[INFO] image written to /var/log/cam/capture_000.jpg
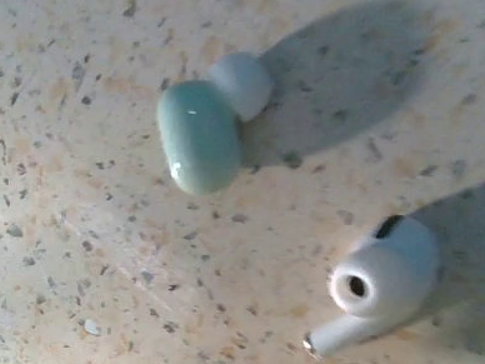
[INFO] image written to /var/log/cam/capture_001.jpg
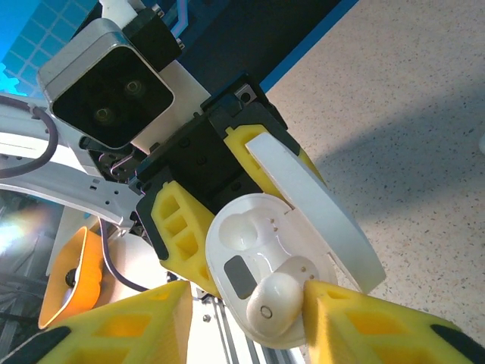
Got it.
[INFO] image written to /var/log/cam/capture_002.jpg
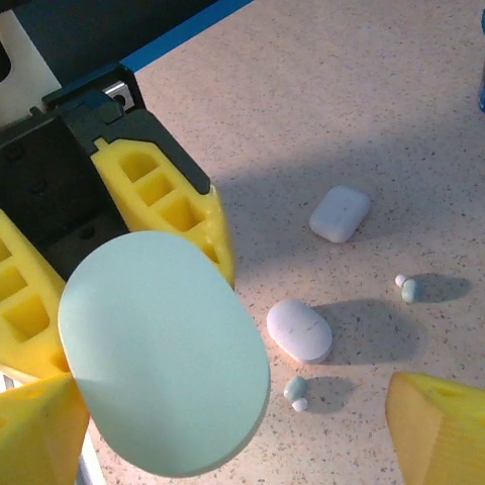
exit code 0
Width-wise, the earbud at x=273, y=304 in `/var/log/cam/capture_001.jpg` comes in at 2.0 cm.
